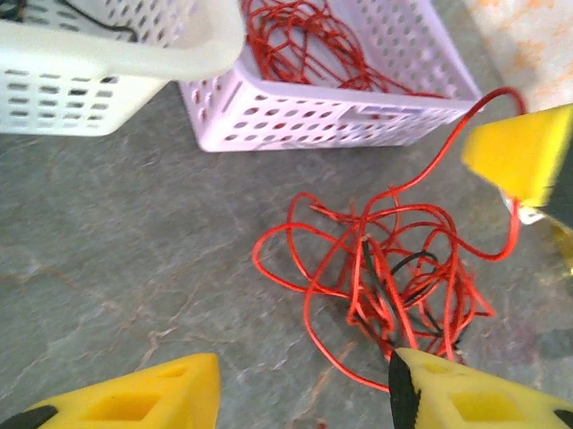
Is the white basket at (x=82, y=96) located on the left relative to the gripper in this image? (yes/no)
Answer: yes
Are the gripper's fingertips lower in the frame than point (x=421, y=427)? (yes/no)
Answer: no
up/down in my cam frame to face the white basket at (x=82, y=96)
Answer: up
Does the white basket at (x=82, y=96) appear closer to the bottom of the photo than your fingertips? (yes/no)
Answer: no
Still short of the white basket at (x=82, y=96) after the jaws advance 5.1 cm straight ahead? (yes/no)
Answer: yes
